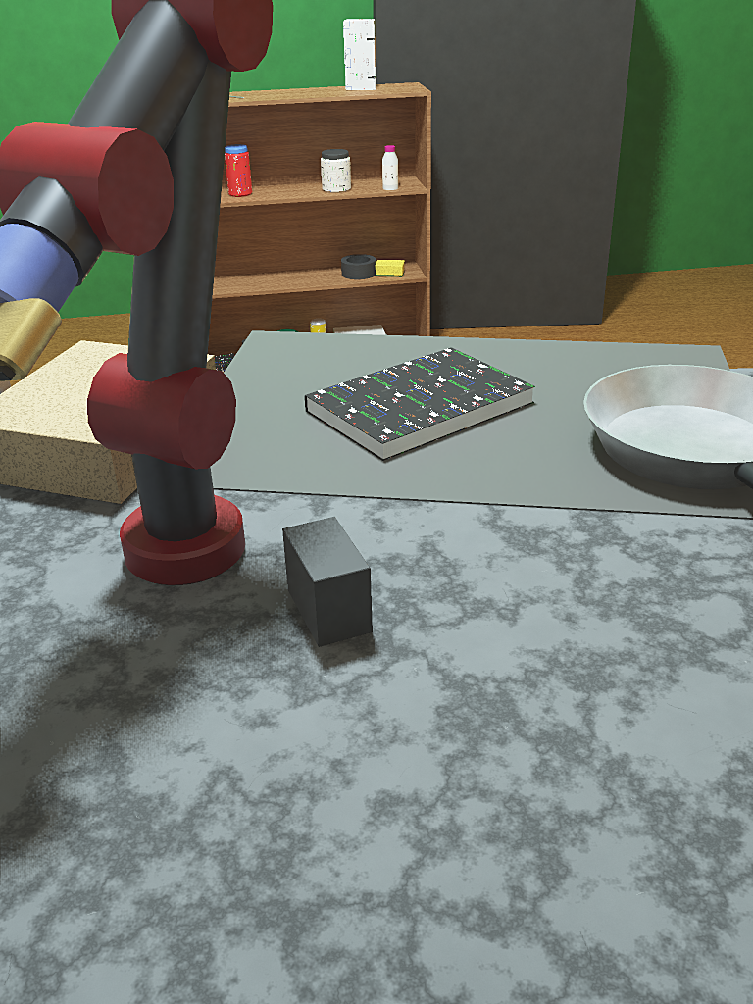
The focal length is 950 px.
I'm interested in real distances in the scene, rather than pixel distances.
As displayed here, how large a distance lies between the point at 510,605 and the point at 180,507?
0.304 m

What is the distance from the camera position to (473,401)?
1.116m

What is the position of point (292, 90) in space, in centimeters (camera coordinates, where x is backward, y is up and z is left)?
(-280.2, 121.7, 24.8)

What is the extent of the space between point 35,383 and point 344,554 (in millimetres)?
497

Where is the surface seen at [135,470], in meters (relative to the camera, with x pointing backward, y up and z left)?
(-0.841, 0.028, 0.214)

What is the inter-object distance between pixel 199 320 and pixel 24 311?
210 millimetres

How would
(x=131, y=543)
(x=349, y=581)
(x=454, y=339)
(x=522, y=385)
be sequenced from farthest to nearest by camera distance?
1. (x=454, y=339)
2. (x=522, y=385)
3. (x=131, y=543)
4. (x=349, y=581)

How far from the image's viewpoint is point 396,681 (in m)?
0.747

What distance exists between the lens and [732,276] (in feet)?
12.526

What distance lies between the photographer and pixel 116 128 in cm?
67.4

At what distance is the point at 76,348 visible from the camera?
1158 mm

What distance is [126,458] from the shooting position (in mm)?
978

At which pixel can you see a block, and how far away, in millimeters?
(327, 580), 753 millimeters

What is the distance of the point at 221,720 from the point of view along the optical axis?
2.350 feet

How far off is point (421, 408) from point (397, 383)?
0.242 ft

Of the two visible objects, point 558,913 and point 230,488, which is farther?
point 230,488

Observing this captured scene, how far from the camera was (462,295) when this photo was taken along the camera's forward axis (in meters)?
3.338

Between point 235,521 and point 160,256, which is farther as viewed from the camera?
point 235,521
